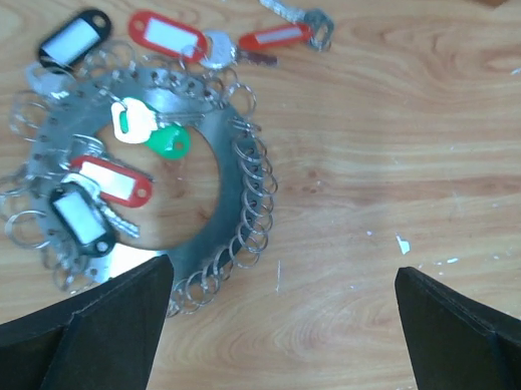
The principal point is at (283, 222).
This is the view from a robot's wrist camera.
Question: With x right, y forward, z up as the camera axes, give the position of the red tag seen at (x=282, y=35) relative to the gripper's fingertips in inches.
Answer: [0.0, 4.1, 5.5]

